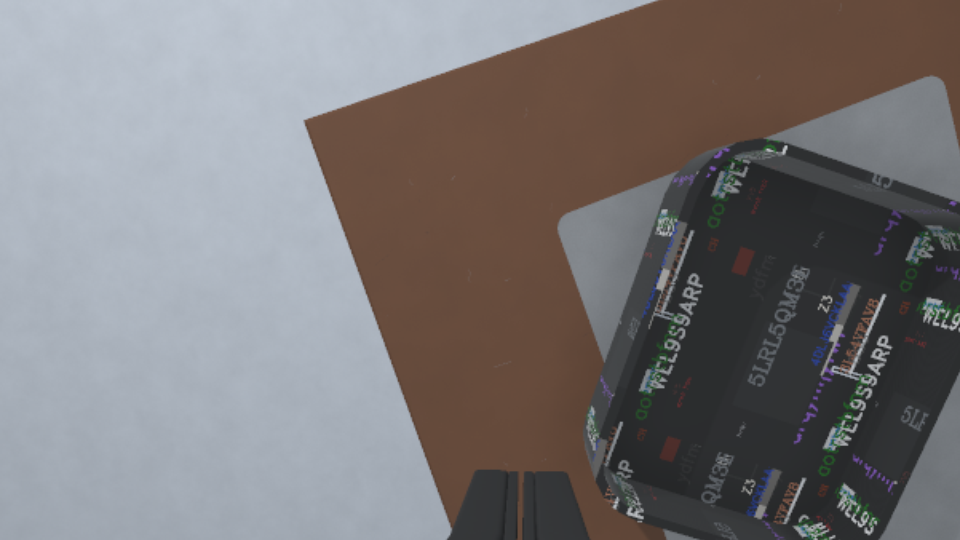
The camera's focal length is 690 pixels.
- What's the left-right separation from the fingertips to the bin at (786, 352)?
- Right by 161 mm
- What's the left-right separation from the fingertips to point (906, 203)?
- Right by 207 mm
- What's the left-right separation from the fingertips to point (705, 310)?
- Right by 110 mm
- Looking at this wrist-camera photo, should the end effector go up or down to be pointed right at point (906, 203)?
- Up
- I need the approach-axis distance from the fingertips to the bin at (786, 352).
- 281 mm
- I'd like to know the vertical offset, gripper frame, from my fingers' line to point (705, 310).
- Up by 6 mm
